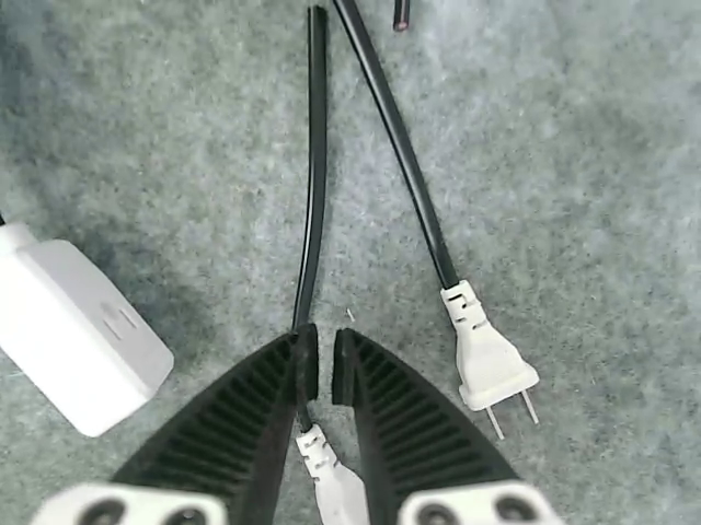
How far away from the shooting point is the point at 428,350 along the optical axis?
165 millimetres

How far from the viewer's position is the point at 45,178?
14.5 cm

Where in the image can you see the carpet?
(602,163)

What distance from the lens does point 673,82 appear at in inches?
6.24

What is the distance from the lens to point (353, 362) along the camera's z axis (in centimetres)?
11.7

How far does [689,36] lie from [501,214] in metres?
0.082

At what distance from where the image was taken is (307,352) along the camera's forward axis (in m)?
0.120

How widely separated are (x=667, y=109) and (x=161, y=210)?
0.162 metres

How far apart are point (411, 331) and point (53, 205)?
4.55 inches

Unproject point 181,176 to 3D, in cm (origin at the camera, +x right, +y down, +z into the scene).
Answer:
(-4.9, -2.4, 14.7)

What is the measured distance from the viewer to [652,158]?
0.532 feet

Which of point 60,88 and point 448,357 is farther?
point 448,357

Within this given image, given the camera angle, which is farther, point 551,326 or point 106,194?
point 551,326

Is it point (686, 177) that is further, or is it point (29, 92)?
point (686, 177)

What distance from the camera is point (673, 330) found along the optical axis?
0.174m

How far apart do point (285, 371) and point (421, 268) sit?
0.065 meters

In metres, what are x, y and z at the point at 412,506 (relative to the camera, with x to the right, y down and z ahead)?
(0.010, 0.037, 0.074)

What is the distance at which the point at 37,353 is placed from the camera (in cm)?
12.4

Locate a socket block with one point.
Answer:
[78,339]
